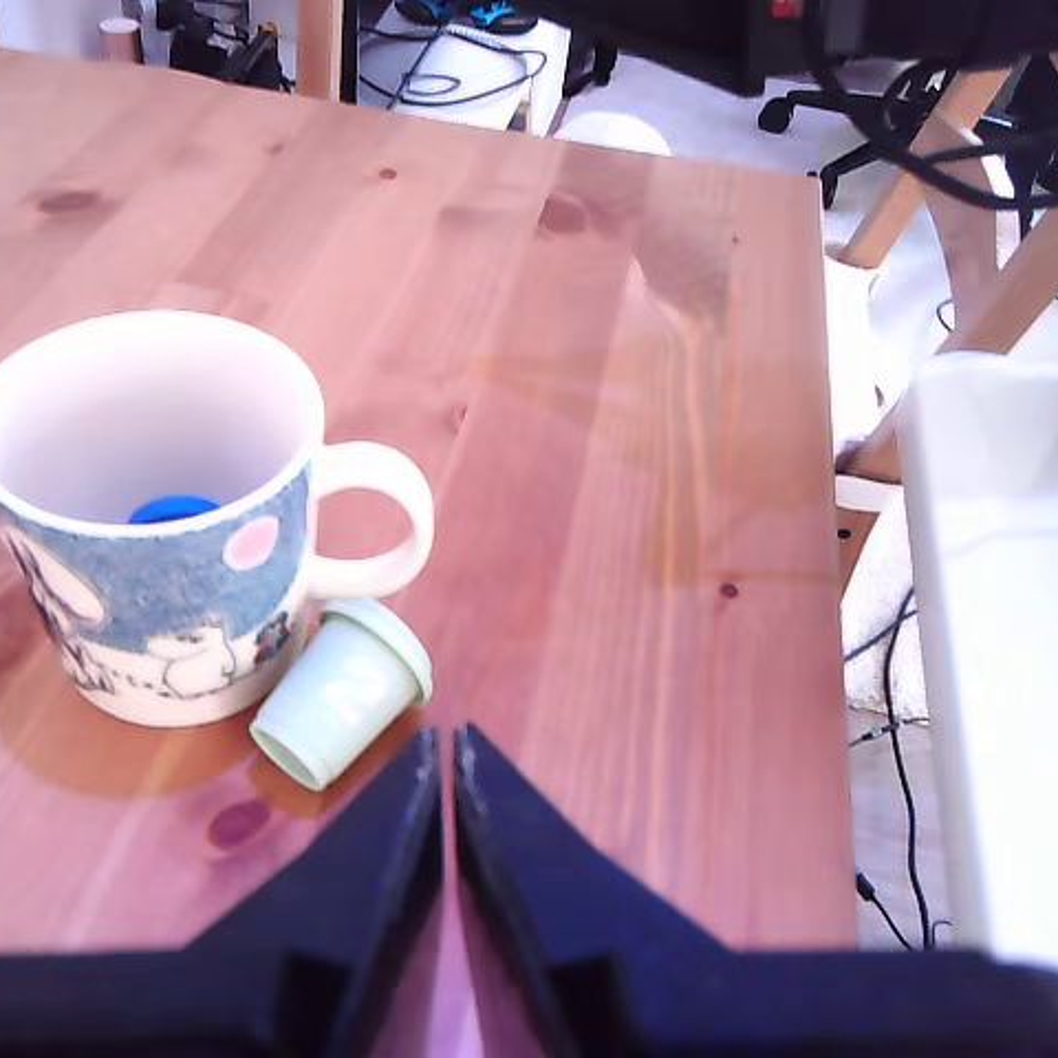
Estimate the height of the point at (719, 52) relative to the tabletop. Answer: Its height is 130 mm.
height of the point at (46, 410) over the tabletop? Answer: Its height is 65 mm.
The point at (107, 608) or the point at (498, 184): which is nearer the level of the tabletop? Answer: It's the point at (498, 184).
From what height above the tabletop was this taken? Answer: The camera is at 231 mm.
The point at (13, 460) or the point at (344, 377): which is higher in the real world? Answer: The point at (13, 460) is higher.
